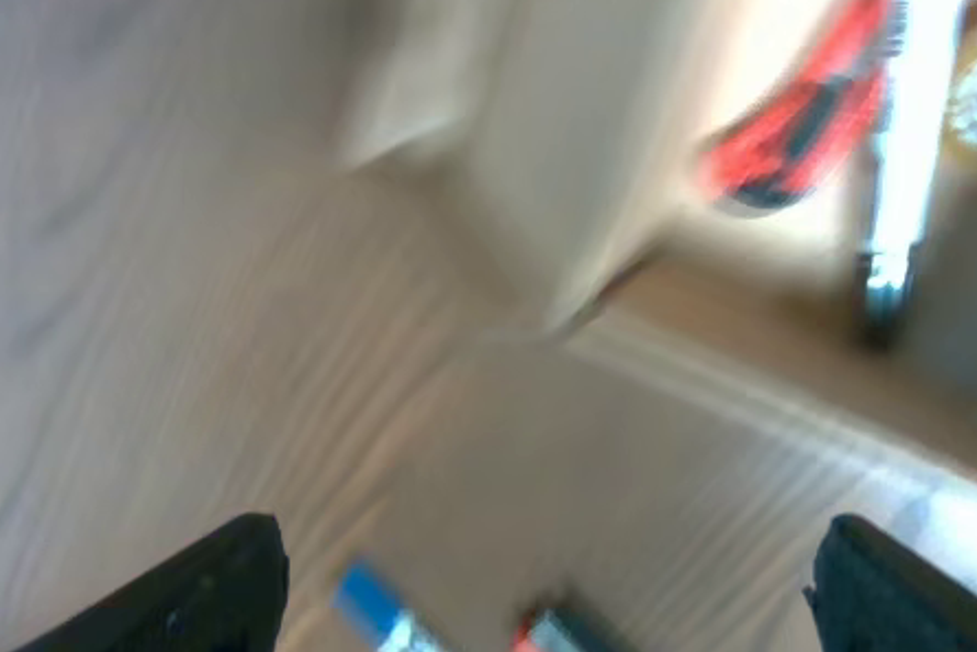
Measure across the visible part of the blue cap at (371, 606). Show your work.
Actual size ~ 4.0 cm
Endpoints: (343, 576), (392, 629)
Size in pixels = sqrt((392 - 343)**2 + (629 - 576)**2) = 72 px
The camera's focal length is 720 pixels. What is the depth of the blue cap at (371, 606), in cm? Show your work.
Distance from the camera = focal length * actual size / size in pixels = 720 * 4.0 / 72 = 40.0 cm
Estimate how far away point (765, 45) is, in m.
0.265
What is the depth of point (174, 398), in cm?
40.5
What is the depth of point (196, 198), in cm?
36.7
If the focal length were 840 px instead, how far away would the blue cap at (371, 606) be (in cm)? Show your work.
Distance from the camera = focal length * actual size / size in pixels = 840 * 4.0 / 72 = 46.7 cm
